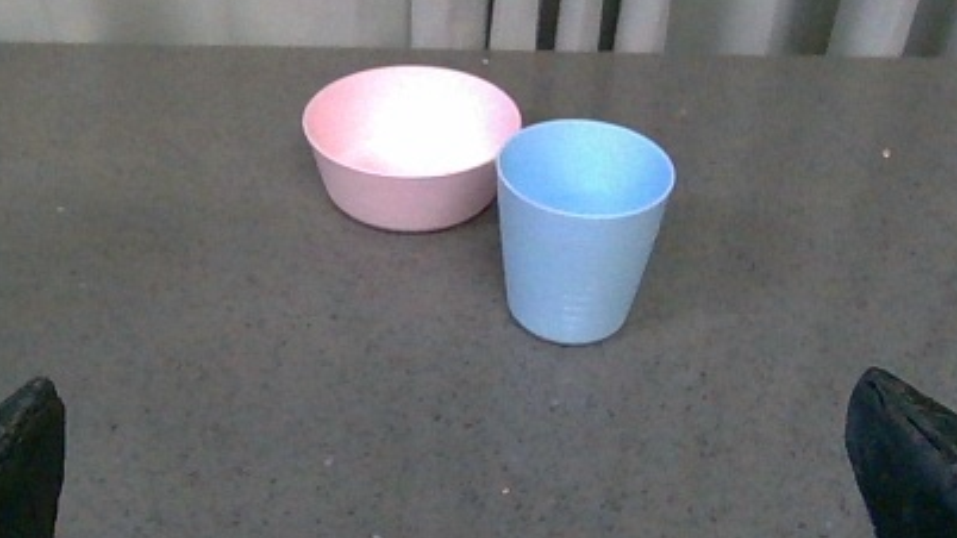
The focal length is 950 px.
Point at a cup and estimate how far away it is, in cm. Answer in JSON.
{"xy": [589, 186], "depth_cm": 45.1}
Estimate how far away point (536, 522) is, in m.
0.358
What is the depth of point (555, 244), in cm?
39.9
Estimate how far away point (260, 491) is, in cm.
37.3
